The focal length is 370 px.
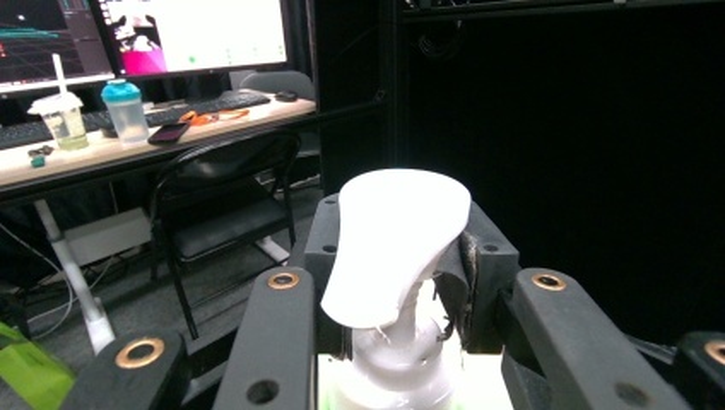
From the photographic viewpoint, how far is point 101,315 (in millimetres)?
1394

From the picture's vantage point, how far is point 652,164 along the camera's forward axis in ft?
2.931

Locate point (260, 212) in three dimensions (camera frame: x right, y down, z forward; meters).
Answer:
(-0.350, 0.026, 1.278)

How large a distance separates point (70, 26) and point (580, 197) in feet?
5.303

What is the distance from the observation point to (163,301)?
1.526 m

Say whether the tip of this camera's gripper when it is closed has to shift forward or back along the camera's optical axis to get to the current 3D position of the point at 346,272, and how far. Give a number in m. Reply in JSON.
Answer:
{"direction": "back", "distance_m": 0.036}

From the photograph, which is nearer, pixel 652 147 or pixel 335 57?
pixel 652 147

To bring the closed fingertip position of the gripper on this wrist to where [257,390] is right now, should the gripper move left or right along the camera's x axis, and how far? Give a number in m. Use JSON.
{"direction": "left", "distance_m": 0.024}

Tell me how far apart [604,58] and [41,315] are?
211.7cm

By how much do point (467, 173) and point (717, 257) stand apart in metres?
0.672

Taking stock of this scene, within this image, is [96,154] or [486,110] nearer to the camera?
[96,154]

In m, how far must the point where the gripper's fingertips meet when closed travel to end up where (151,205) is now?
1.033

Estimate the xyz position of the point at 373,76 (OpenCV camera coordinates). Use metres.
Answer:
(0.038, -0.444, 1.273)

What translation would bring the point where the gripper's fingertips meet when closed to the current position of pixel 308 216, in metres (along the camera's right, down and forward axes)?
(-0.314, 0.055, 1.994)

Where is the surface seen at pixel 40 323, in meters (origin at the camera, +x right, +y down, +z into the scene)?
(-1.256, 0.463, 1.436)

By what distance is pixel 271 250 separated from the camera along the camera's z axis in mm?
1771

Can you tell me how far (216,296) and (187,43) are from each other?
98.1cm

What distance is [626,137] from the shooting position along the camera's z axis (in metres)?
0.911

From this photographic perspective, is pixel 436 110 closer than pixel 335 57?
No

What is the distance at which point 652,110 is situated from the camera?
2.804 ft

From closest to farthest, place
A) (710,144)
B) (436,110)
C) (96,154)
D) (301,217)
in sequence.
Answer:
(710,144) < (96,154) < (436,110) < (301,217)

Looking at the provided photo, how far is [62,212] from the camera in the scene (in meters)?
1.580

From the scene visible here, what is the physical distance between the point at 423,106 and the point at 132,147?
0.913 m

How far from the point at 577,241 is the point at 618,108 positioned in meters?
0.398

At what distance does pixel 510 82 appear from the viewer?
1.069 metres

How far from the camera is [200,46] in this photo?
1.339 metres

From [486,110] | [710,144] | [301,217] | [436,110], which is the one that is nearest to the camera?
[710,144]
